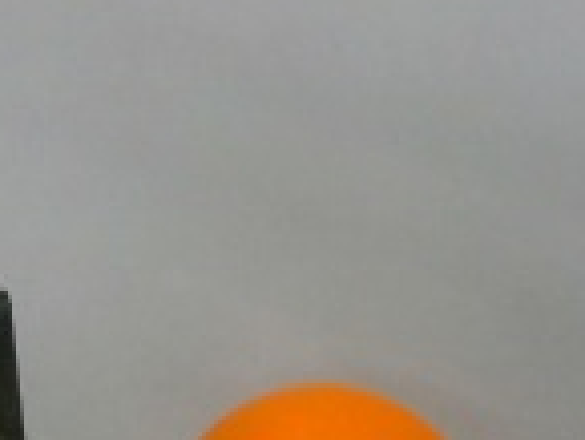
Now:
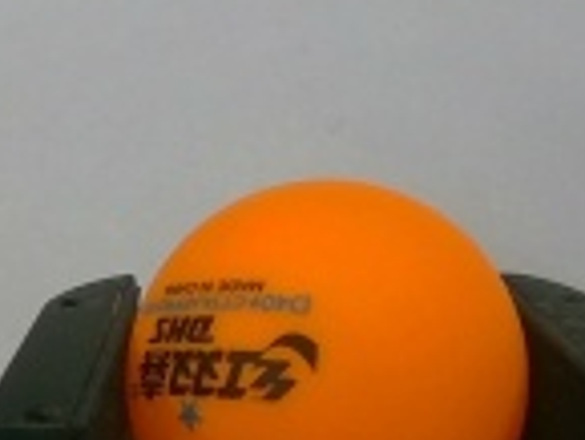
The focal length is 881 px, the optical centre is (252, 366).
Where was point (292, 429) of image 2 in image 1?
moved
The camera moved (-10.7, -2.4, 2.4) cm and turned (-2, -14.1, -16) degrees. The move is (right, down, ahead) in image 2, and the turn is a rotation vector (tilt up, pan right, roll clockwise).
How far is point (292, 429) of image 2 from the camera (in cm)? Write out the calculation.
Same point in image 1: it moved, so can't triangulate
Estimated depth ≈ 7.4 cm
